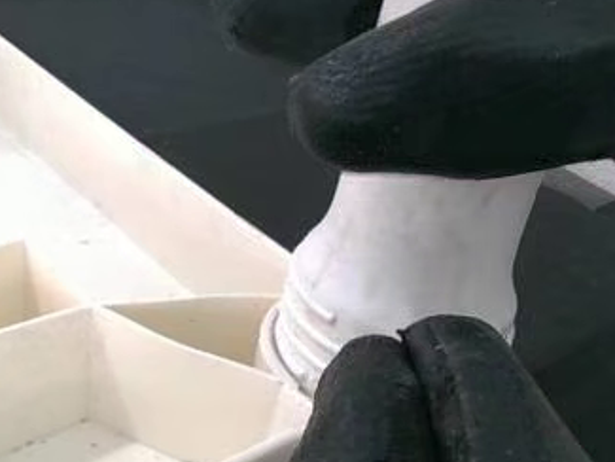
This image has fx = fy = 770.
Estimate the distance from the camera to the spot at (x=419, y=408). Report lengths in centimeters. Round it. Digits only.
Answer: 7
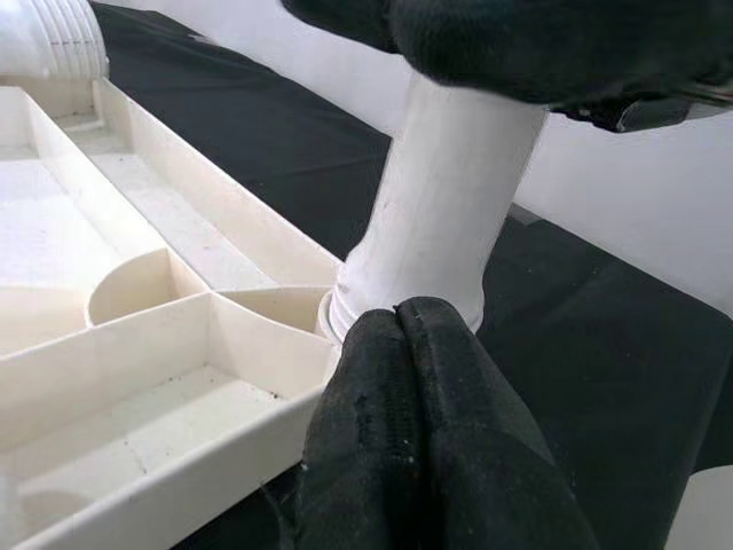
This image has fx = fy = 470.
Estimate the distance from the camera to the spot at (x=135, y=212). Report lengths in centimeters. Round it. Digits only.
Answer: 19
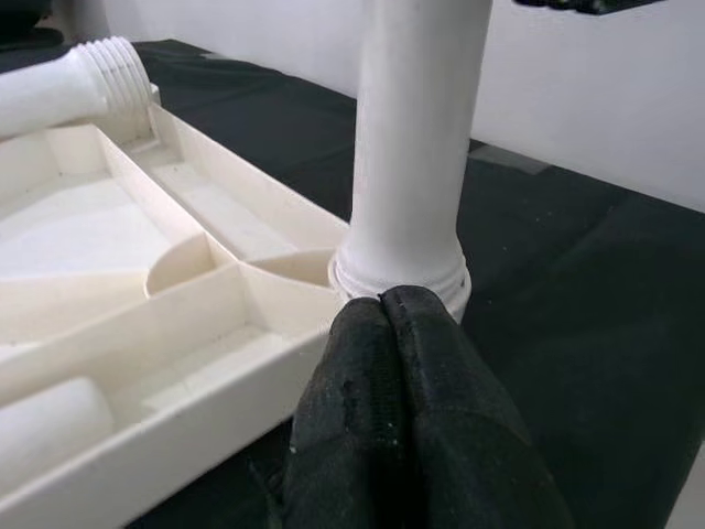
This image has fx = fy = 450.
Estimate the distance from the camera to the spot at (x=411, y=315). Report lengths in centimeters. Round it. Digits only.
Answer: 8
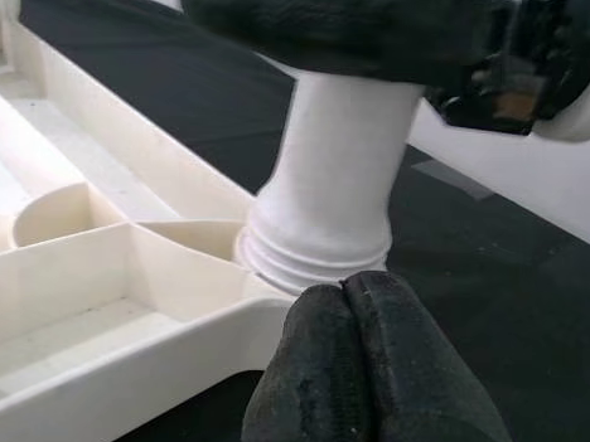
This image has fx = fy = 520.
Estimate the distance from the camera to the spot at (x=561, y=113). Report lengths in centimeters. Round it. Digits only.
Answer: 12
